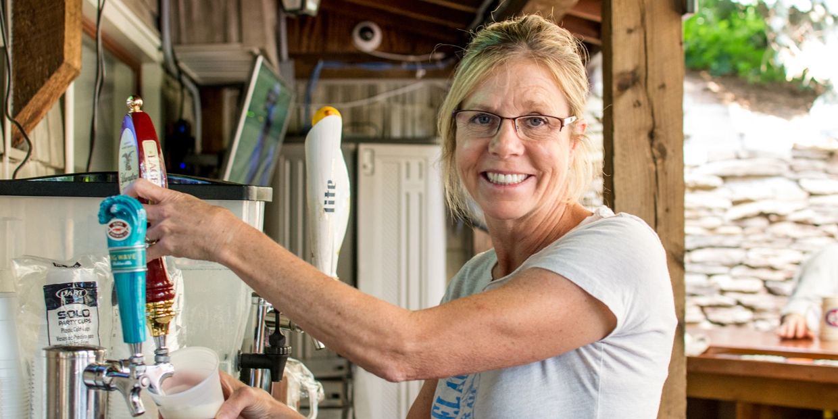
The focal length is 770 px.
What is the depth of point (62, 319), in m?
0.97
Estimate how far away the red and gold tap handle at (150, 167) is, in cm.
88.1
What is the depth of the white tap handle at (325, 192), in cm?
110.7
